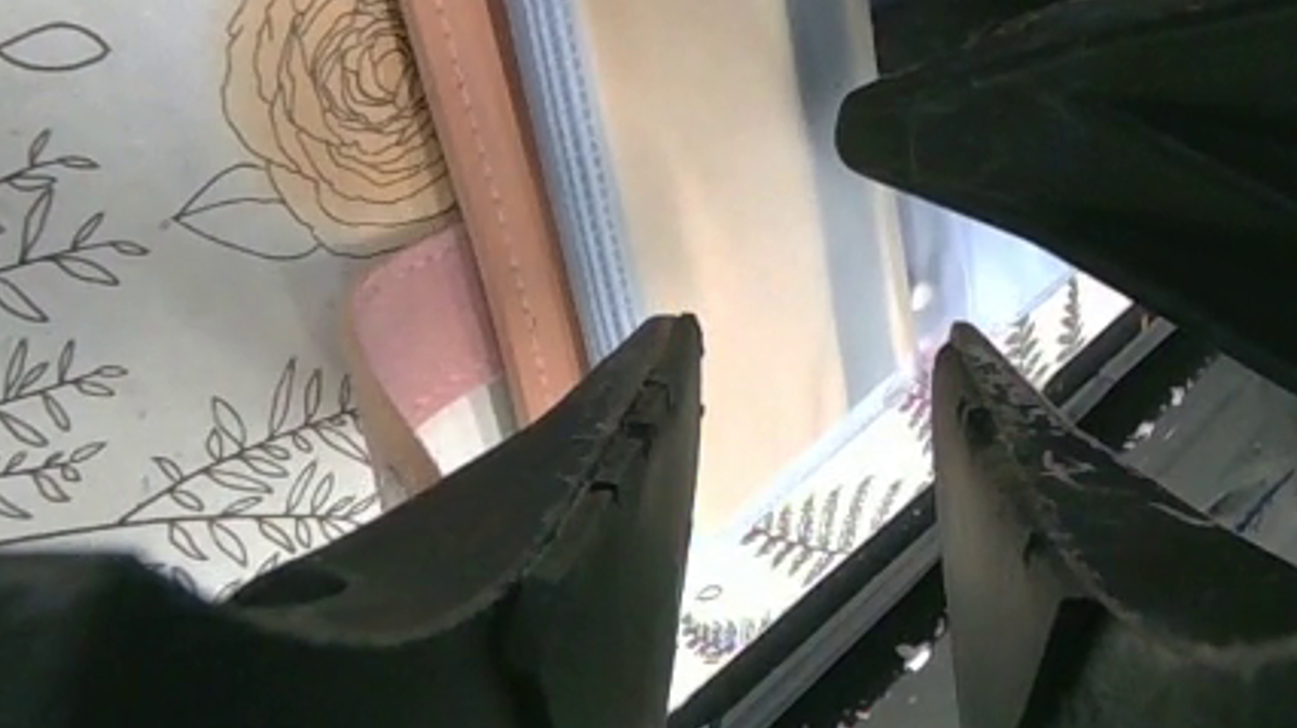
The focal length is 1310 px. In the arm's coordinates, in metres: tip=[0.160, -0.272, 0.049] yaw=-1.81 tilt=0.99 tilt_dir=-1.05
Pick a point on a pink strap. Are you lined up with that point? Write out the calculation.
Pink strap: pixel (421, 315)
Where the gripper would land if lowered straight down: (627, 286)
Error right in the picture ≈ -0.025 m
Error up in the picture ≈ 0.001 m
Picture right, in the arm's axes = (cos(yaw), sin(yaw)) = (cos(-1.81), sin(-1.81)) = (-0.237, -0.972)
Picture up, in the arm's axes = (-sin(yaw), cos(yaw)) = (0.972, -0.237)
Move = error right * picture right + error up * picture up = -0.025 * (-0.237, -0.972) + 0.001 * (0.972, -0.237) = (0.007, 0.024) m
Goal = tip + move = (0.160, -0.272) + (0.007, 0.024) = (0.167, -0.248) m
Distance to move = sqrt(0.007^2 + 0.024^2) = 0.025 m
Lined up (within 0.02 m)? 0.025 >= 0.02, so no
